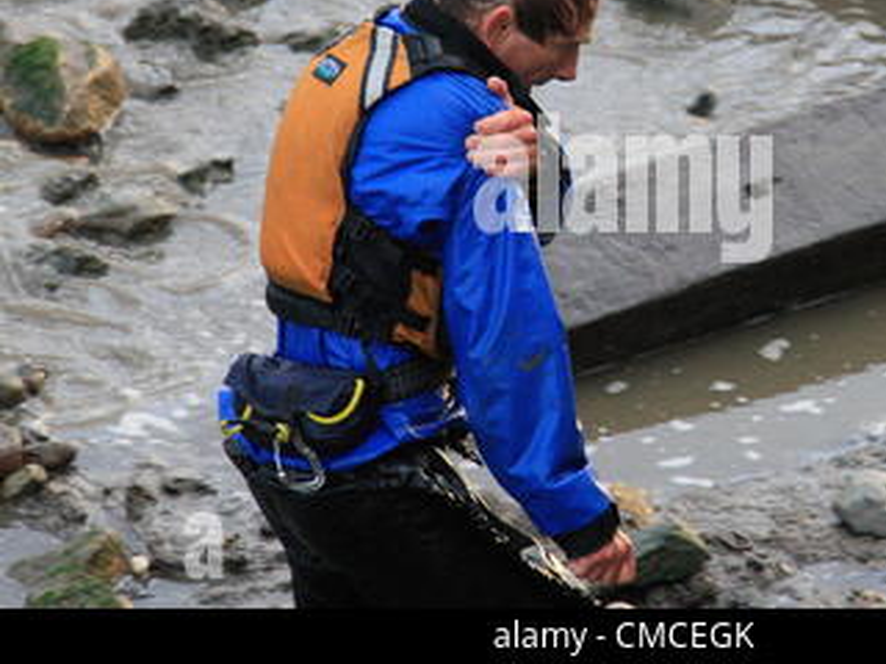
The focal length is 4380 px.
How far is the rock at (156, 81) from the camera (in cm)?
1663.3
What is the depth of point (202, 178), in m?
15.312
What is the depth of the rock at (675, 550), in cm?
1043.7
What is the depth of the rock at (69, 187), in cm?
1489.5
